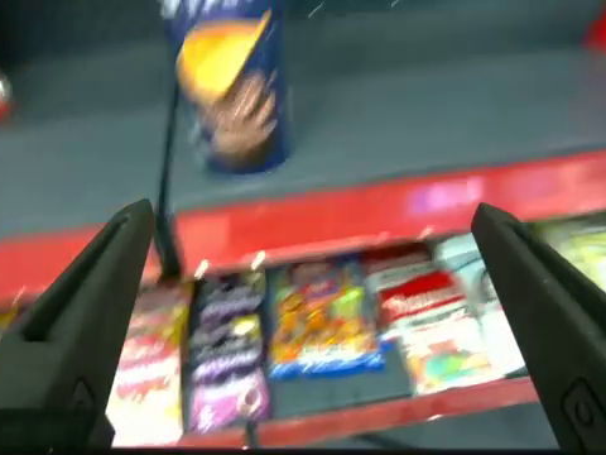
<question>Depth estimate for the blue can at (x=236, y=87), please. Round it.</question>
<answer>9 in.</answer>
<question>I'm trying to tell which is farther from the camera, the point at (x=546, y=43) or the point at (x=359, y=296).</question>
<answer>The point at (x=359, y=296) is farther.</answer>
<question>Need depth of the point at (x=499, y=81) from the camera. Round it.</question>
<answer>I'd estimate 14 in.</answer>
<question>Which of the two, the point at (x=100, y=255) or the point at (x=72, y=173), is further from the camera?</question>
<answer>The more distant is the point at (x=72, y=173).</answer>
